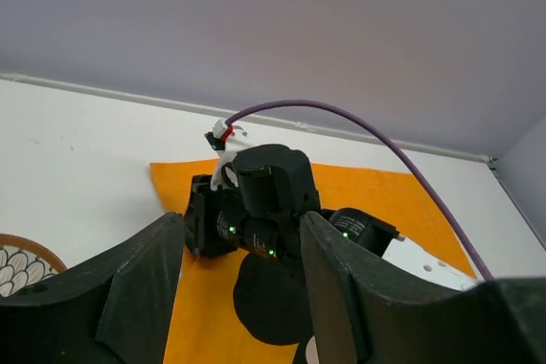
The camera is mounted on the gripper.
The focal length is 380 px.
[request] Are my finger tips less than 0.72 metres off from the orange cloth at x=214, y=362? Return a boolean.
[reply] True
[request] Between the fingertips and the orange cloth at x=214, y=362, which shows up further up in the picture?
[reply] The fingertips
